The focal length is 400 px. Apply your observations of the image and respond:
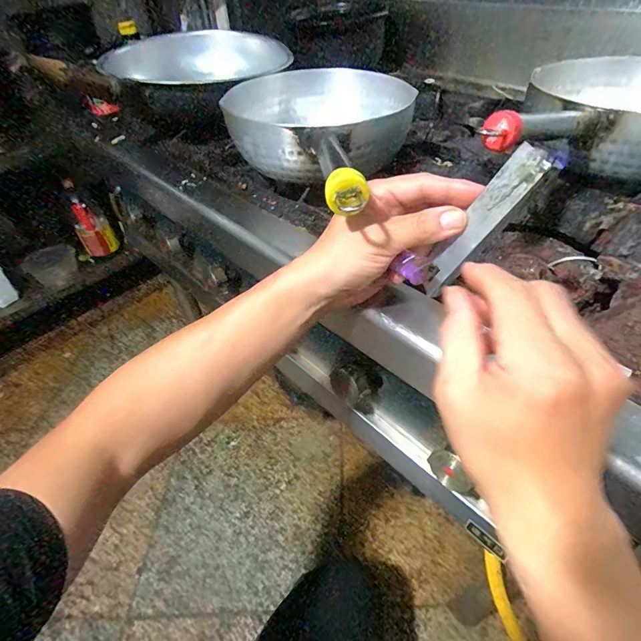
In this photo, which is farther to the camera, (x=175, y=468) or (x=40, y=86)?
(x=175, y=468)

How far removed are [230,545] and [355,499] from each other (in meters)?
0.320

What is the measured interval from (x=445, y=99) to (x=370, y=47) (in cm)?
22.4

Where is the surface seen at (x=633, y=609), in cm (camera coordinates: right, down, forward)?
(13.9, 12.8, 17.5)

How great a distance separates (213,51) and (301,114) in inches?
12.48

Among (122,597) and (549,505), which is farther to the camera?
(122,597)

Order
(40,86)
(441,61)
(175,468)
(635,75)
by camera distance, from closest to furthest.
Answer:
(635,75)
(40,86)
(441,61)
(175,468)

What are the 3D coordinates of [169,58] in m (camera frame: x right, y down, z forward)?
(-0.306, -0.530, 0.799)

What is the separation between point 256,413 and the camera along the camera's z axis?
119.0 centimetres

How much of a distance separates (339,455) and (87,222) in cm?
107.2

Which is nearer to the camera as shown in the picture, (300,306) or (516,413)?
(516,413)

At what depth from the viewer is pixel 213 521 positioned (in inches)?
38.89

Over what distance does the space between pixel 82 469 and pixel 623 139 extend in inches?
23.80

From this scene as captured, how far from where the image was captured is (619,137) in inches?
16.51

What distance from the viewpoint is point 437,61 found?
0.826 m

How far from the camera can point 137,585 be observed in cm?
91.0

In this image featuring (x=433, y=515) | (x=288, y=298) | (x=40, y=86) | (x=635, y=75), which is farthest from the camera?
(x=433, y=515)

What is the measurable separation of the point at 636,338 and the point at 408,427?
0.261m

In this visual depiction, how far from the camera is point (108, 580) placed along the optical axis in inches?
36.28

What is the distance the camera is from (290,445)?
3.663 ft

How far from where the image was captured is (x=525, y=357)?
0.600 feet

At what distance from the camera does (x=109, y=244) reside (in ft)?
4.445

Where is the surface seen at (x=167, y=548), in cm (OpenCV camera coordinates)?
(-37.1, 55.2, 95.7)
